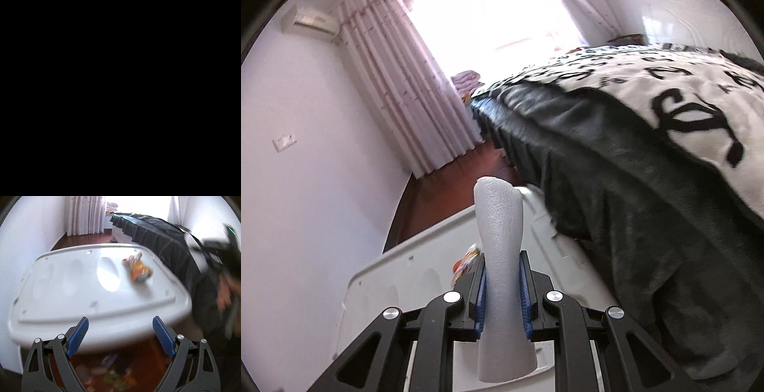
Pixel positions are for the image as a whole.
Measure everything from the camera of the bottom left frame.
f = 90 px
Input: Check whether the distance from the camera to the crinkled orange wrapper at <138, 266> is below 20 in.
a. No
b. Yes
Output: b
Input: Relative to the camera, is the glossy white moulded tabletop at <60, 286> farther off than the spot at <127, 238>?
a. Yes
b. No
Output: b
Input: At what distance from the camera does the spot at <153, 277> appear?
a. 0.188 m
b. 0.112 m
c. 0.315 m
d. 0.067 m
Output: c
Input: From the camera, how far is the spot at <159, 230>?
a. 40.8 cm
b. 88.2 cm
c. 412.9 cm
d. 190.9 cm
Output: a
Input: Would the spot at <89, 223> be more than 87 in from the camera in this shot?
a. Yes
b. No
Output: b
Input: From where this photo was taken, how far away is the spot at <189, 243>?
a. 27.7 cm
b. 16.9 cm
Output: b
